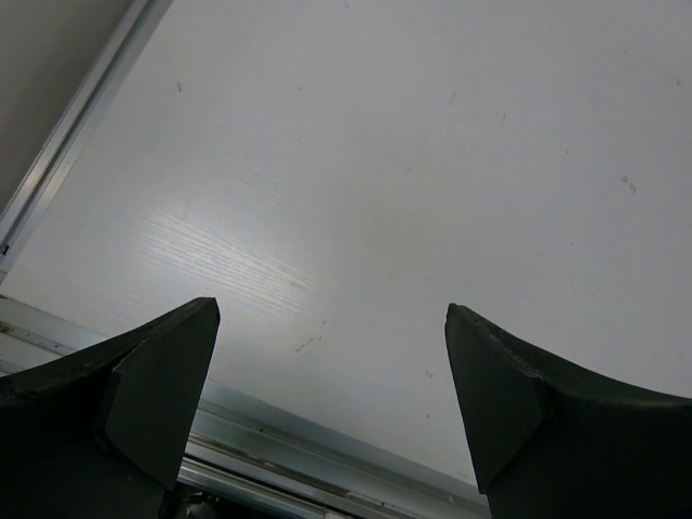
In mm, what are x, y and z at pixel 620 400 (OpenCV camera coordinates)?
(41, 21, 63)

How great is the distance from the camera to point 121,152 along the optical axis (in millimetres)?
390

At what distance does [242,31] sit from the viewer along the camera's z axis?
0.429m

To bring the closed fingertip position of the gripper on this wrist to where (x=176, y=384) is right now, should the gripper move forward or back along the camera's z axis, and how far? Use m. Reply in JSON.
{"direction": "back", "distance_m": 0.034}

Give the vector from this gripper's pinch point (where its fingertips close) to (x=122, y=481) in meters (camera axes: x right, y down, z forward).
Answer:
(-0.041, 0.030, -0.060)

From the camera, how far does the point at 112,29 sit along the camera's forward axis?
41.5cm

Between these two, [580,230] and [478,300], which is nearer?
[478,300]

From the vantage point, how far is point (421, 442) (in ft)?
1.346

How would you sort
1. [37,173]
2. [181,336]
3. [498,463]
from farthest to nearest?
[37,173]
[181,336]
[498,463]

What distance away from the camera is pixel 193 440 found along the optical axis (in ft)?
1.258

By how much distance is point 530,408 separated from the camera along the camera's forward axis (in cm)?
8.2

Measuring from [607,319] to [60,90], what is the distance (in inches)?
24.10

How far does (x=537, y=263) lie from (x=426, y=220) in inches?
5.30

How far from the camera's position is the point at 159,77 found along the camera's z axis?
406mm

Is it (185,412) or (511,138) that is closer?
(185,412)

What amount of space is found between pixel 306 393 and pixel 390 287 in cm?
13.0

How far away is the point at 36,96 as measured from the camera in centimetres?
39.1

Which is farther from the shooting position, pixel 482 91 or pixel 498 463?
pixel 482 91

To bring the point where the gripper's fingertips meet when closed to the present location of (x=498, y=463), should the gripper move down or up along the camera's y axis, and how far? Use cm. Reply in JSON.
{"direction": "down", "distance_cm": 3.0}

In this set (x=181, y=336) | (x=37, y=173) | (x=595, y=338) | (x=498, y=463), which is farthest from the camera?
(x=595, y=338)

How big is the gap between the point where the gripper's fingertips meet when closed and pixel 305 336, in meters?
0.259

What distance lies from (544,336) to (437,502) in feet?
0.661

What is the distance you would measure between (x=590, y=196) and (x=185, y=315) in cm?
49.9

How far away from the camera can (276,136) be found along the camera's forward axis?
0.421m

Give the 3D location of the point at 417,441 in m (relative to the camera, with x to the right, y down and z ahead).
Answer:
(0.070, 0.172, 0.410)

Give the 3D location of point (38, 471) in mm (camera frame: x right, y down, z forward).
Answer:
(-48, 32, 65)

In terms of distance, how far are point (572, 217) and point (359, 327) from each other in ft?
0.905
